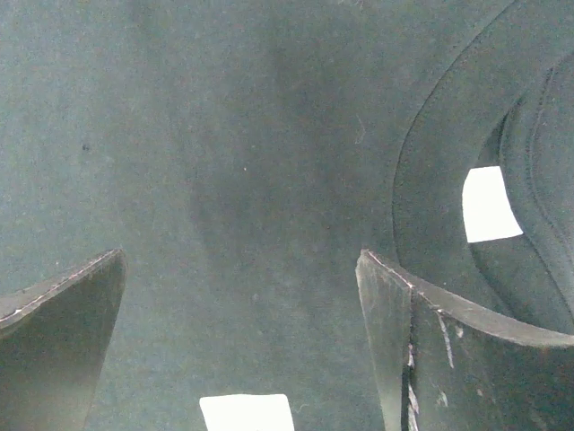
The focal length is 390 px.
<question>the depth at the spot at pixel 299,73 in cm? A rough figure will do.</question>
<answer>The camera is 17 centimetres from the spot at pixel 299,73.</answer>
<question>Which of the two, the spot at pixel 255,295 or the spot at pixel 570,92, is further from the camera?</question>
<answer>The spot at pixel 255,295, it's more distant.</answer>
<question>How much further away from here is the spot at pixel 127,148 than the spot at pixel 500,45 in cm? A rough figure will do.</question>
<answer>Looks like 4 centimetres.</answer>
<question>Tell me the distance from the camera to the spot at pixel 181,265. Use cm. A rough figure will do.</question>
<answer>Roughly 19 centimetres from the viewpoint.</answer>
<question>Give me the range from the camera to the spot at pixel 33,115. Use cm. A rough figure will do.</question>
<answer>19 centimetres or so.</answer>
